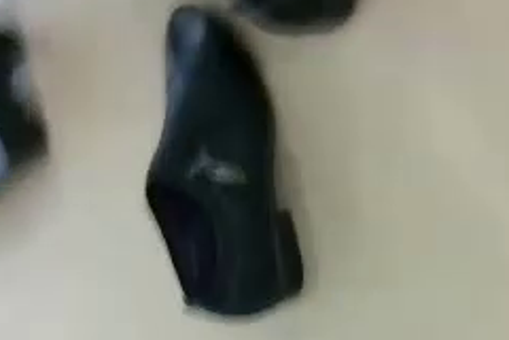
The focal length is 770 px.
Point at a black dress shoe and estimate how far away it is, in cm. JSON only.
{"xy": [221, 222], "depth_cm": 58.6}
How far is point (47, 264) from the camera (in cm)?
92.5
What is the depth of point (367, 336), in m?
0.598
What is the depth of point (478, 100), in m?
0.502
